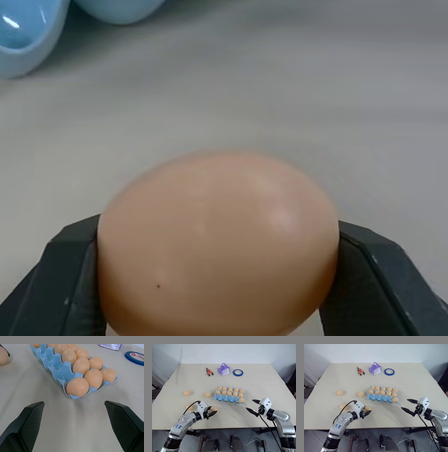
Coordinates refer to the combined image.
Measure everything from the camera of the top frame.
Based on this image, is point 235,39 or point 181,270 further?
point 235,39

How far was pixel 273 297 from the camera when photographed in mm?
74

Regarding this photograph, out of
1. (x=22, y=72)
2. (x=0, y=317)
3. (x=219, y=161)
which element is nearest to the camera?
(x=0, y=317)

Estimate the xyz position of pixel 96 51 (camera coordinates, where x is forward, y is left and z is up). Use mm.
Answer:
(187, 53, 49)

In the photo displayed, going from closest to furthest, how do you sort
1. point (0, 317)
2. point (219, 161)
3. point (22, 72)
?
point (0, 317) → point (219, 161) → point (22, 72)

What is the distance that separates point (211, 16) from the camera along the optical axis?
0.697 feet

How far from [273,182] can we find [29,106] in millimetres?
115

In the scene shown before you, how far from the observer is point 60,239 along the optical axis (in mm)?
79

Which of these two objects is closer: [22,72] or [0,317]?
[0,317]

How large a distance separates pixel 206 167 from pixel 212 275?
22 millimetres

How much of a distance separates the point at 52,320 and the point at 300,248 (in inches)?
1.65

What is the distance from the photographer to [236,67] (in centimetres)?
19.1

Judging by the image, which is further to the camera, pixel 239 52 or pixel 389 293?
pixel 239 52

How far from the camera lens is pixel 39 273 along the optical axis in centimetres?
6.9

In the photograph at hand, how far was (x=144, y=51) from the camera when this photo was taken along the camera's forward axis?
0.625 feet

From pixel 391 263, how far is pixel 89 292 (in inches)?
2.01

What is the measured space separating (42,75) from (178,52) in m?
0.057

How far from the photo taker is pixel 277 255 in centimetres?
7.5

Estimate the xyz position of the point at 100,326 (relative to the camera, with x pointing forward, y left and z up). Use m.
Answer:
(0.080, 0.023, -0.030)

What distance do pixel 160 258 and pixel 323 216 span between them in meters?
0.031

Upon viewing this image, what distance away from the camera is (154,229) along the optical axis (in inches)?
3.00

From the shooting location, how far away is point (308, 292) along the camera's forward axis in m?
0.078

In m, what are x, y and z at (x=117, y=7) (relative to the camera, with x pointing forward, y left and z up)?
(0.167, 0.039, 0.060)
